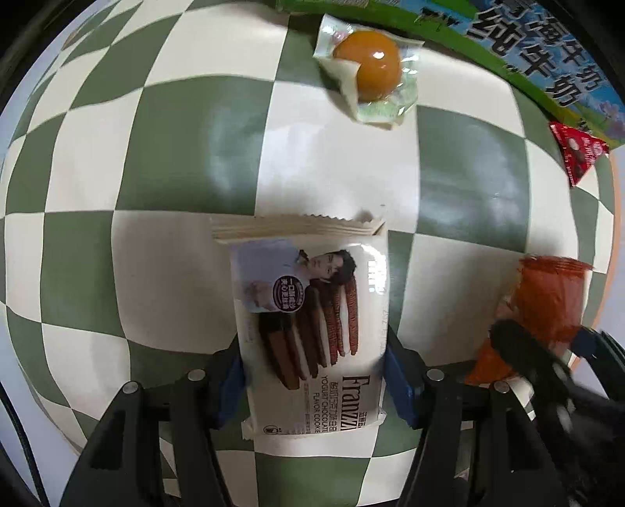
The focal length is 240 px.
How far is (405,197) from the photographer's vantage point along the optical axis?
11.1 cm

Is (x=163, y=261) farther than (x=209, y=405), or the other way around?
(x=163, y=261)

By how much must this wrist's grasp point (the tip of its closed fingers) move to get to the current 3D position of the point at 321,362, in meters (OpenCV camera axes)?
(0.004, 0.000, -0.049)

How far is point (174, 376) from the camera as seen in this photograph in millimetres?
116

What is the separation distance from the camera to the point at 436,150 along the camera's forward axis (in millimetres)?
108

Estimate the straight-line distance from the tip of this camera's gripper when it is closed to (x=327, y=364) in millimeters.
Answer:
49

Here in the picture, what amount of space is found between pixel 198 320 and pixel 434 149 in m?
0.157

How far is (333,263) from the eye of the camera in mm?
79

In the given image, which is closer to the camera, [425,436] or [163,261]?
[425,436]

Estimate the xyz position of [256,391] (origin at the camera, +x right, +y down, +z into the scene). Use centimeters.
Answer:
(-2.1, 4.8, 8.2)

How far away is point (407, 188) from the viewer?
110mm

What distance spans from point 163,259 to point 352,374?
105 millimetres

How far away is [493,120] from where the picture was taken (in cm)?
10.5

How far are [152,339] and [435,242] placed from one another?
166 mm

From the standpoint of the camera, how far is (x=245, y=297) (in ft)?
0.257

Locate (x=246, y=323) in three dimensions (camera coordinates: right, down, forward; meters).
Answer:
(-0.022, 0.020, 0.079)

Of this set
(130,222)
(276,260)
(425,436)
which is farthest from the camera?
(130,222)

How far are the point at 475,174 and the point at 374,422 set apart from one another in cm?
14.3

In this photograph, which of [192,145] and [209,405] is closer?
[209,405]

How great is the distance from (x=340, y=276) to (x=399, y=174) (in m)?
0.067

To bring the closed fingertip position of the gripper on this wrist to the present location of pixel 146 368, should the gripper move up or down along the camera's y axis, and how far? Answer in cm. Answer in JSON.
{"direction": "down", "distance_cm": 3.0}

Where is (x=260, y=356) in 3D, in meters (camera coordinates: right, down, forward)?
(-0.018, 0.033, 0.081)

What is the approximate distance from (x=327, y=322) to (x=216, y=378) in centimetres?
4.3

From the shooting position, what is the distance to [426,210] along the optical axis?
11.2 centimetres

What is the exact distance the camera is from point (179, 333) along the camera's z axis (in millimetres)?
113

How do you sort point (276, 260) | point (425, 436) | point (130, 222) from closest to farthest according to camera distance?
point (425, 436) → point (276, 260) → point (130, 222)

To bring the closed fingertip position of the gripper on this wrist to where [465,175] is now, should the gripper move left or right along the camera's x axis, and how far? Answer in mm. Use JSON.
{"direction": "right", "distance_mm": 89}
